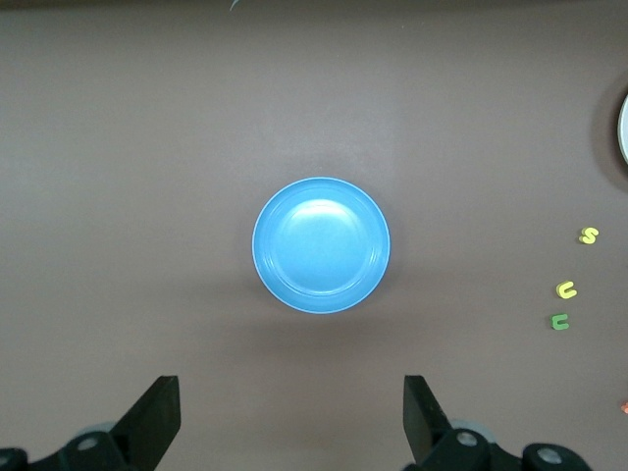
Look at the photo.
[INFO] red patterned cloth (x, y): Not found
